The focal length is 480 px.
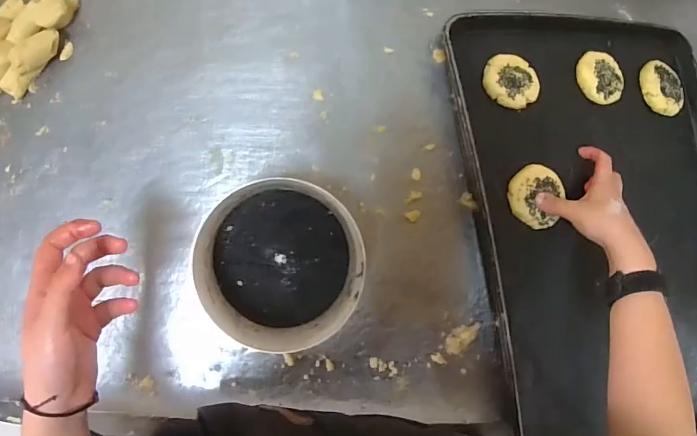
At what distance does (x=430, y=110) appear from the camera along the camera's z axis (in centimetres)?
52.6

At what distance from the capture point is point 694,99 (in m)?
0.559

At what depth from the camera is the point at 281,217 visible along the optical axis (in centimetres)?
49.5

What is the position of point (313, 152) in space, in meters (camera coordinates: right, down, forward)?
(-0.037, -0.070, 0.512)

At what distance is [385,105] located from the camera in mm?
518

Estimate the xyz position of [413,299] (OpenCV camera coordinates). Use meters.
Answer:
(0.072, 0.090, 0.529)

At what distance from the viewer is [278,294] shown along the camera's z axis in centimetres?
47.8

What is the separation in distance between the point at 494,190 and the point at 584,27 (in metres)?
0.263

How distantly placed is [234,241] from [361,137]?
0.172m

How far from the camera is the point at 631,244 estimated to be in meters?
0.420

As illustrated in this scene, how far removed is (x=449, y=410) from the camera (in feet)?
1.711

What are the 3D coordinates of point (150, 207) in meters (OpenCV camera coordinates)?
(-0.212, -0.018, 0.489)

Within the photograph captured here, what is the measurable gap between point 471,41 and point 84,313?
0.474m

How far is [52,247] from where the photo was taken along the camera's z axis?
11.75 inches

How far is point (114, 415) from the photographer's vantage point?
1.563 feet
